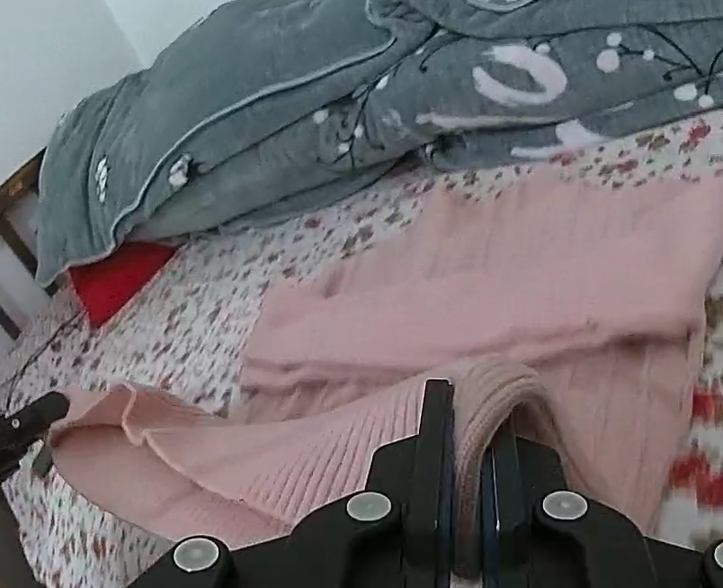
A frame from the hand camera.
What's the distance to the spot at x=178, y=245 from the camera position, in cm? Answer in JSON.
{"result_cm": 105.9}
How far does the spot at x=636, y=6 lie from the point of view of this shot, in cm? Answer in JSON.
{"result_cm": 40.7}
Range to the spot at x=679, y=337, in cm? Answer in JSON.
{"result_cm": 25.7}
what is distance of the spot at x=67, y=212 to the camera
Measure in cm. Answer in JSON.
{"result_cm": 94.2}
Along the viewing direction, how far away is the spot at x=672, y=429, in cm? Answer in JSON.
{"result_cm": 22.5}
the camera and the spot at x=543, y=138 more than 70 centimetres apart? Answer in JSON.
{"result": false}
